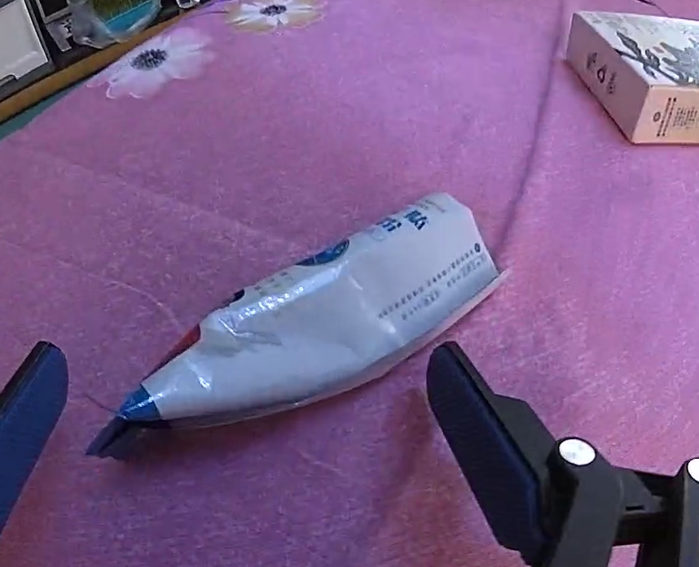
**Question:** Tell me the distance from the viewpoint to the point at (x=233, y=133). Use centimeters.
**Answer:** 19.9 centimeters

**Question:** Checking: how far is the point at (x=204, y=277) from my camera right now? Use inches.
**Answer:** 6.1 inches

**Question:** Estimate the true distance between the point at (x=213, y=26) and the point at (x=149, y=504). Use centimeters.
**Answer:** 26.2 centimeters

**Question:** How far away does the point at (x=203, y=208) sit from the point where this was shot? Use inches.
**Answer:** 6.8 inches

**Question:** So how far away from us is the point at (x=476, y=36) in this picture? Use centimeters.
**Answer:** 24.9 centimeters

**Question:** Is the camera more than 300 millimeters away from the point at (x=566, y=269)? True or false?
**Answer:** False

